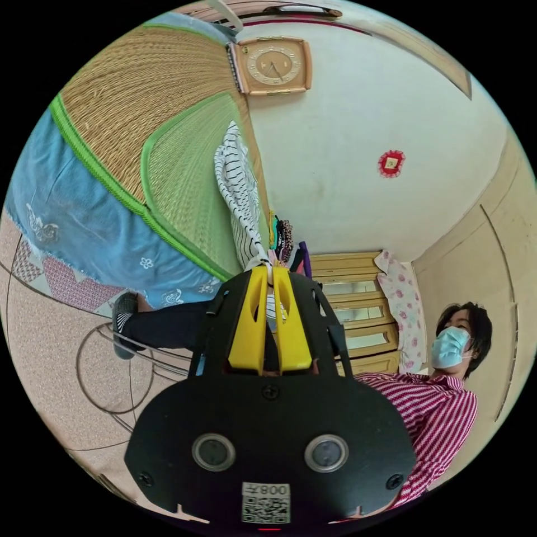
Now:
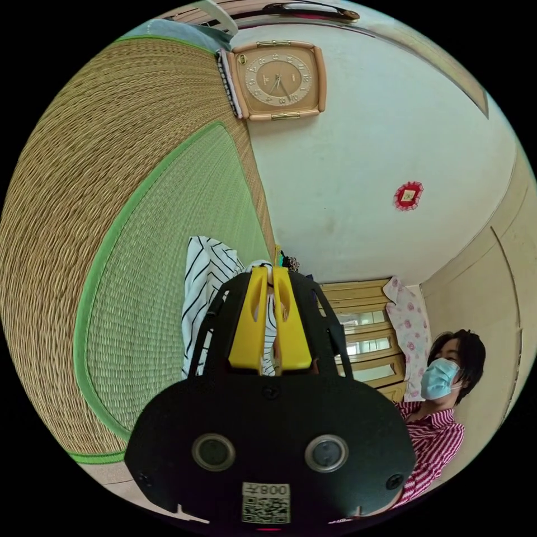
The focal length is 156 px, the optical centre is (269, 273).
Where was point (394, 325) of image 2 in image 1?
[386, 294]
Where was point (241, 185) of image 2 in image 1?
[242, 140]
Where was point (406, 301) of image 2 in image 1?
[397, 272]
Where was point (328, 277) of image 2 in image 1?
[321, 247]
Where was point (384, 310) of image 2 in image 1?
[375, 280]
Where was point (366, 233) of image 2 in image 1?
[354, 199]
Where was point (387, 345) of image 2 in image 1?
[379, 314]
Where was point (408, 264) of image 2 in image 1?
[398, 237]
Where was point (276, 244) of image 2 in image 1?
[270, 209]
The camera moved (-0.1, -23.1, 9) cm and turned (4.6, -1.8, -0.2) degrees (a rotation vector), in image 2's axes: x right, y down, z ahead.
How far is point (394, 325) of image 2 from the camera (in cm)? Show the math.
Same point in image 1: (386, 294)
Lens distortion: too large to triangulate
Depth by eye: about 149.9 cm
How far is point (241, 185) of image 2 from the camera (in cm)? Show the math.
Same point in image 1: (242, 140)
Lens distortion: too large to triangulate
Depth by eye: about 49.3 cm
